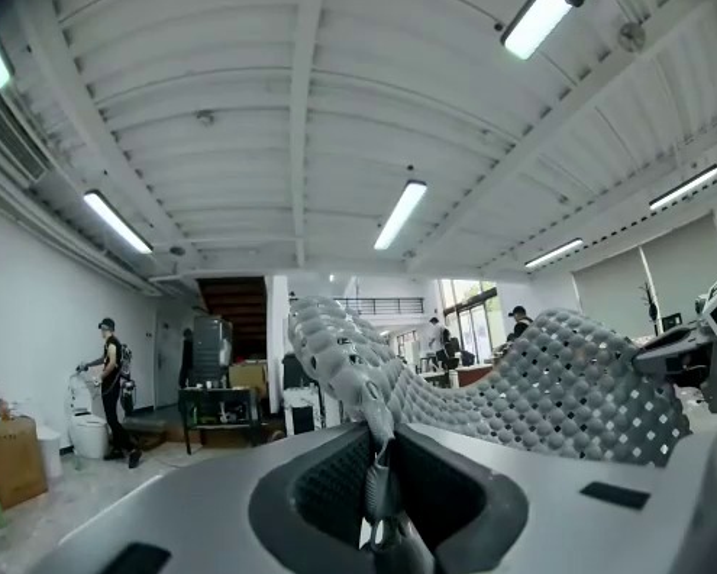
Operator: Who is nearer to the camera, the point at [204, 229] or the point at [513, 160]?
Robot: The point at [513, 160]
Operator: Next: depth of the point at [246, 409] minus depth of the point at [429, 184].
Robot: 50 cm
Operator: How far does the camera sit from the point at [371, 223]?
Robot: 287 cm
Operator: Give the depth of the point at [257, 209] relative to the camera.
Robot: 239 cm
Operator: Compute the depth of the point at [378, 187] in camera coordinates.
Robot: 224 cm
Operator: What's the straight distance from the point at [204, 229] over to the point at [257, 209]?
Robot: 85 cm
